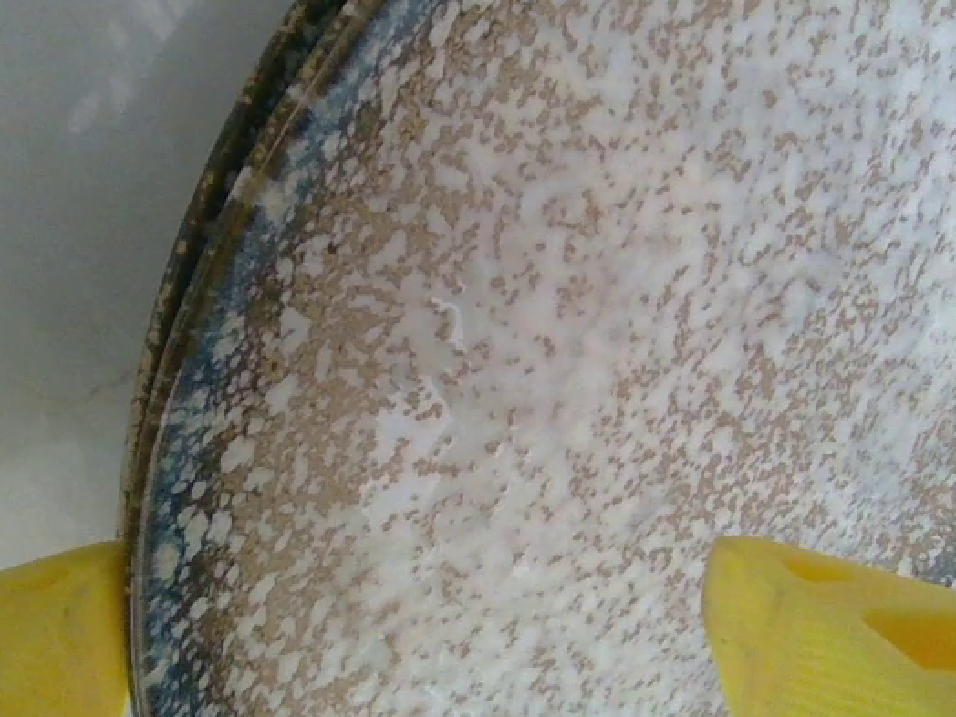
Prompt: Given the wrist camera frame, should the end effector be moved up or down to point directly at the speckled grey plate @ (690,77)?
Response: Up

Prompt: What's the sideways correction so the jaws line up with the speckled grey plate @ (690,77)? Say it as you would aloud.
Response: Right by forty-three millimetres

